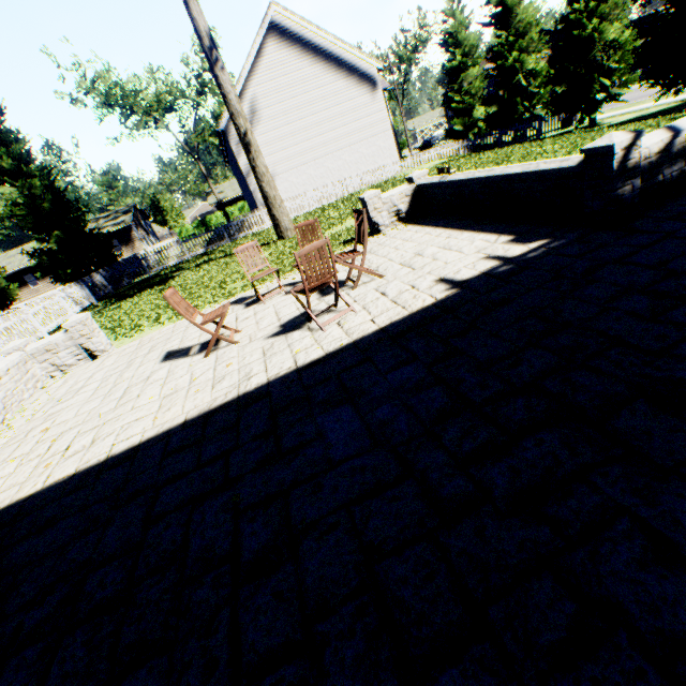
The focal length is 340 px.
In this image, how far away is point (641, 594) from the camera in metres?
1.38

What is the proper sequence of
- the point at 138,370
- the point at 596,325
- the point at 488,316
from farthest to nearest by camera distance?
the point at 138,370
the point at 488,316
the point at 596,325

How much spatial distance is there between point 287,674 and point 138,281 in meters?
24.4

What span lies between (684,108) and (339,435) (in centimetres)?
2354

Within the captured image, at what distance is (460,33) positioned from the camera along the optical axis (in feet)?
86.0

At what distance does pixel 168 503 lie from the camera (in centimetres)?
284

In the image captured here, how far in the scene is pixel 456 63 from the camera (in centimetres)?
2656

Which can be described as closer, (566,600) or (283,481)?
(566,600)

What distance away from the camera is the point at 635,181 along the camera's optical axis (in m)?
4.21

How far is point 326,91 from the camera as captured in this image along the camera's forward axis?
21047mm

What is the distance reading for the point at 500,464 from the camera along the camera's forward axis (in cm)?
209

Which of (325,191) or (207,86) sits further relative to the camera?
(207,86)

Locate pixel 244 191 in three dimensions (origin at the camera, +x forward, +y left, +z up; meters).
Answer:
(30.83, 8.81, 13.63)

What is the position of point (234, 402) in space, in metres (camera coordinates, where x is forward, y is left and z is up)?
(3.90, 1.24, -0.68)

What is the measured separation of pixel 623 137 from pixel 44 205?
93.2 ft

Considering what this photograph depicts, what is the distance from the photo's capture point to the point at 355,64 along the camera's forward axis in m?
21.0

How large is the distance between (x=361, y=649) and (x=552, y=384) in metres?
2.03

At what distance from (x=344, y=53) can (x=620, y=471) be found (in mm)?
26130

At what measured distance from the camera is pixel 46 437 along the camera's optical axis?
4.95 meters

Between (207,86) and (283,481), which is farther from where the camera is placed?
(207,86)

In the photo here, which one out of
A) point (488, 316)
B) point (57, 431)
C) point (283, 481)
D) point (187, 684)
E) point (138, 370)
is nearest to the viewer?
point (187, 684)

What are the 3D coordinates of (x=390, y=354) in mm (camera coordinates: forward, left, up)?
(3609, -502, -118)

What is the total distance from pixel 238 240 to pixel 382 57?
6373 centimetres
